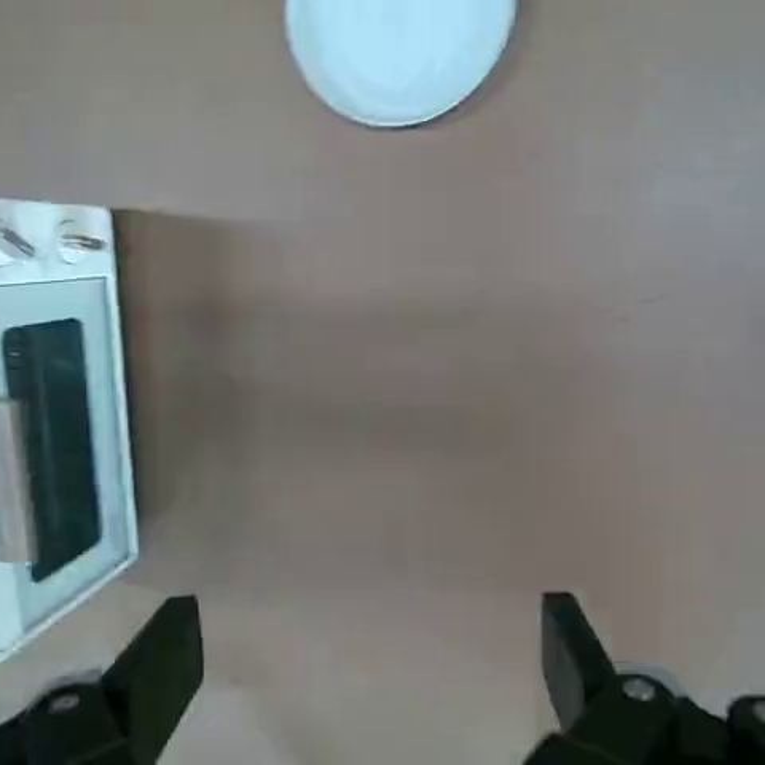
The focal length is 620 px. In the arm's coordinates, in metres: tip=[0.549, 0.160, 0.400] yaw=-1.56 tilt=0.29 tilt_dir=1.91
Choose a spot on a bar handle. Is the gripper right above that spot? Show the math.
Bar handle: at (10, 459)
Spot straight below the gripper: (525, 355)
Offset right in the picture ≈ -0.364 m
Offset up in the picture ≈ -0.063 m
Picture right, in the arm's axes = (cos(yaw), sin(yaw)) = (cos(-1.56), sin(-1.56)) = (0.011, -1.000)
Picture up, in the arm's axes = (-sin(yaw), cos(yaw)) = (1.000, 0.011)
Move = offset right × picture right + offset up × picture up = -0.364 × (0.011, -1.000) + (-0.063) × (1.000, 0.011) = (-0.067, 0.363) m
Target = tip + move = (0.549, 0.160) + (-0.067, 0.363) = (0.482, 0.523) m
Distance to move = √((-0.067)² + 0.363²) = 0.369 m
Lined up (within 0.02 m)? 0.369 ≥ 0.02, so no
